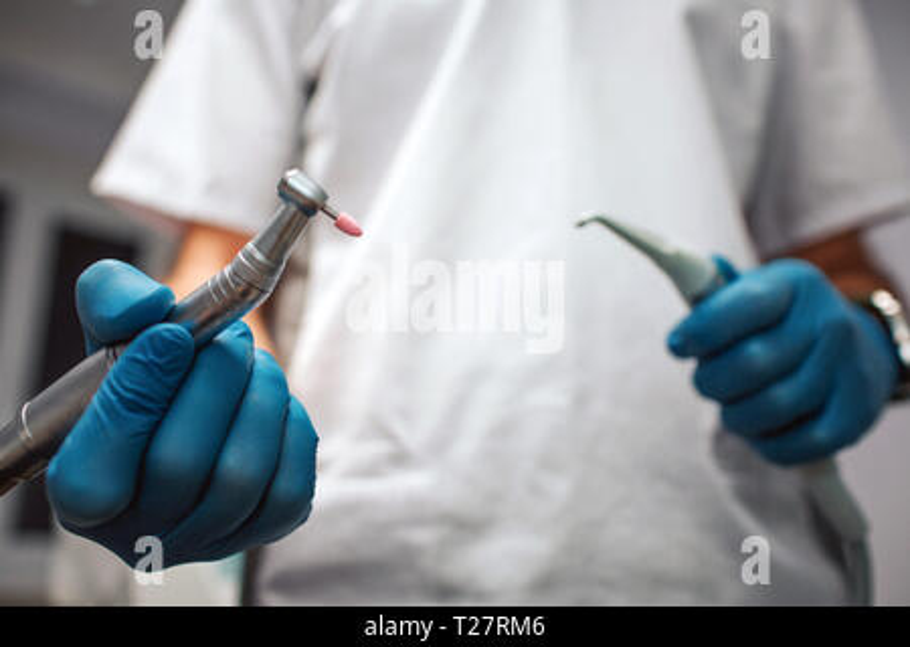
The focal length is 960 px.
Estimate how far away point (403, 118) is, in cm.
53.3
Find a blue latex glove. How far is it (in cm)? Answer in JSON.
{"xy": [180, 435], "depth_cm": 32.3}
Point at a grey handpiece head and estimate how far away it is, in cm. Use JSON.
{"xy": [668, 257], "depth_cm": 43.0}
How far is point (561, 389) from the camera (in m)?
0.49
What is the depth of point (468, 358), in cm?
49.5
